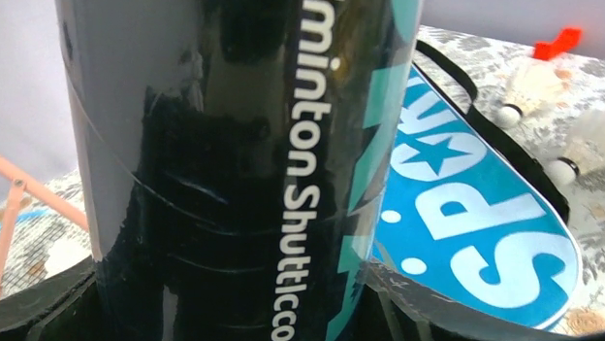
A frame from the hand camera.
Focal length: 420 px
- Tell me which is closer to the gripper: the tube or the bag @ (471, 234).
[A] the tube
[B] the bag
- A
